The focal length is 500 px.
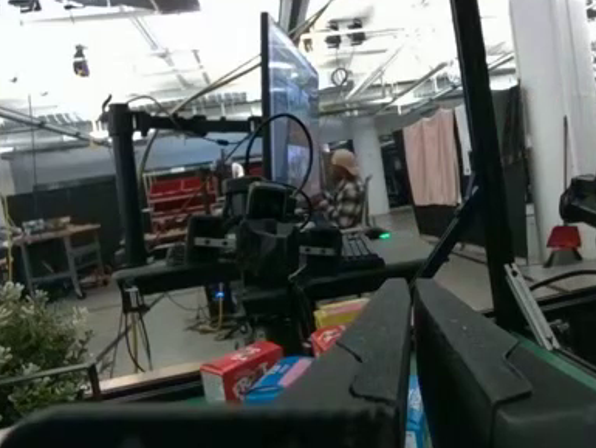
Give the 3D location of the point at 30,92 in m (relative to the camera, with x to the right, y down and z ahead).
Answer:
(-2.492, -1.246, 5.047)

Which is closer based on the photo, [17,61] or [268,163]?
[268,163]

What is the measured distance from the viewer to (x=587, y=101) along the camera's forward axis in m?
3.867

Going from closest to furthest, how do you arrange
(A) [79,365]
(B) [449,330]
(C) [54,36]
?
1. (B) [449,330]
2. (A) [79,365]
3. (C) [54,36]

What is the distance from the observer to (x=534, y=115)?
3.931 metres

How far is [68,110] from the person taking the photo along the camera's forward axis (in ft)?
16.720

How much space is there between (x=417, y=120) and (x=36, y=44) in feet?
12.394

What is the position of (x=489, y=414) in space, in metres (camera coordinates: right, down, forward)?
(0.022, 0.022, 0.057)

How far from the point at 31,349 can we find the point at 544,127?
13.887 feet

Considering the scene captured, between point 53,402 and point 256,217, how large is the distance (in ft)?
1.011

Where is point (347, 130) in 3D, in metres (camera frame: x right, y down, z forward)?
(0.557, -1.018, 5.456)

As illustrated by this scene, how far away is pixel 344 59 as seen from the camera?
17.267 ft

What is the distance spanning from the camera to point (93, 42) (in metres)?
4.899

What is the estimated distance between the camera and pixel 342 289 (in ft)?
3.955

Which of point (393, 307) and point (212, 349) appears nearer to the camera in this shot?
point (393, 307)

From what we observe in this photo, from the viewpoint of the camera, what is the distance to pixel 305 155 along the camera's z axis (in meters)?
1.382

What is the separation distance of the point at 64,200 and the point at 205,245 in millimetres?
4643

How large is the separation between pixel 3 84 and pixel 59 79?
1.641 feet

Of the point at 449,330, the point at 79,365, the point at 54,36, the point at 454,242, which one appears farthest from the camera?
the point at 54,36

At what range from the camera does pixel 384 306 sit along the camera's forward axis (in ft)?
0.292

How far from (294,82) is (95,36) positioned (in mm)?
4292

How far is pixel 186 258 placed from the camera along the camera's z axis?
1.258 metres

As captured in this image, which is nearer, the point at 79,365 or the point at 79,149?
the point at 79,365
